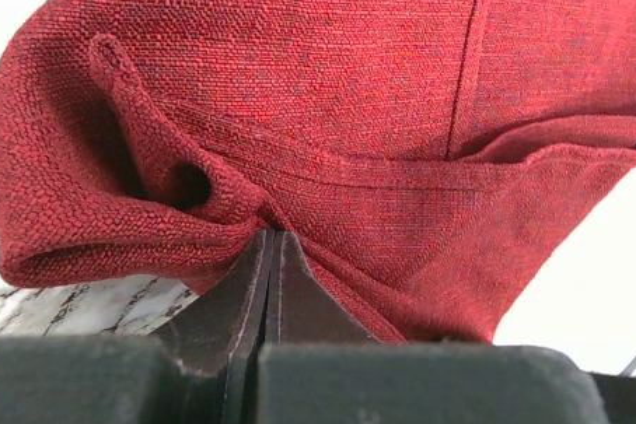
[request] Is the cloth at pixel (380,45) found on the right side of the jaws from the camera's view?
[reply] yes
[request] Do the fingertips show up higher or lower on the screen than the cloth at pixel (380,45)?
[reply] lower
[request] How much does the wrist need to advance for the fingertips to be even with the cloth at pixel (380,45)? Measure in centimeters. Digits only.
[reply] 4.9
